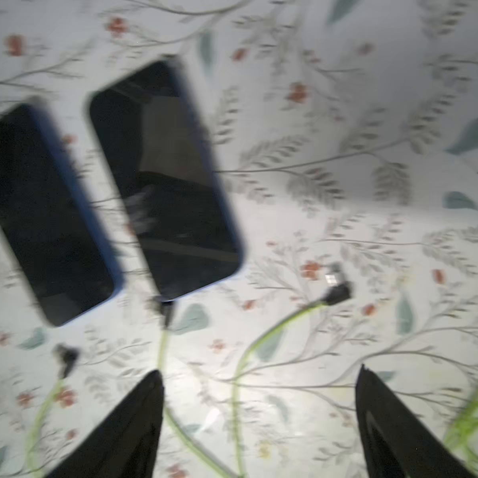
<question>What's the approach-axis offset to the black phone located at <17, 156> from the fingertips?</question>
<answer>roughly 13.6 centimetres</answer>
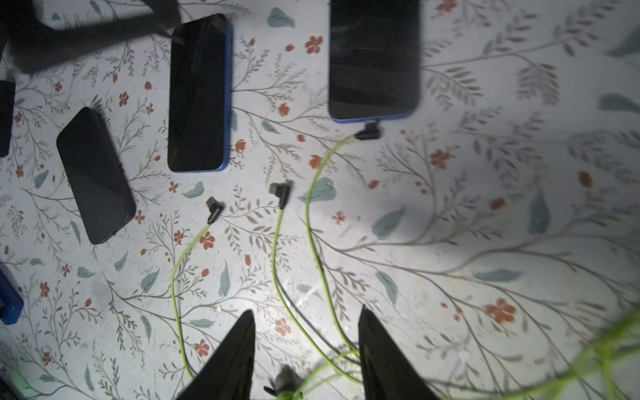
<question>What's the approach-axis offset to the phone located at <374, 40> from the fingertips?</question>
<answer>roughly 15.2 centimetres</answer>
